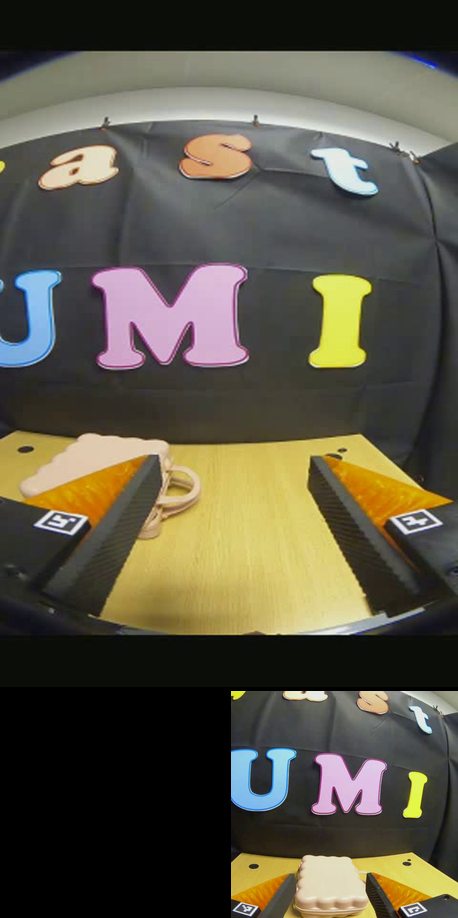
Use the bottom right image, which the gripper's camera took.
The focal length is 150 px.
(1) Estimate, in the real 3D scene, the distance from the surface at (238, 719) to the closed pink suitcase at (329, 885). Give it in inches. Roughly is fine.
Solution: approx. 37 inches
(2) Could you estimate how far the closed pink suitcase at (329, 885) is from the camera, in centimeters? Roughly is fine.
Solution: approx. 43 centimeters
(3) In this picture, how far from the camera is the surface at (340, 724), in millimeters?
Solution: approx. 661 millimeters
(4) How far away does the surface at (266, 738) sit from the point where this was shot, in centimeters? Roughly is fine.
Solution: approx. 56 centimeters
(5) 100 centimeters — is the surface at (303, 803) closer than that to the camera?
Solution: yes
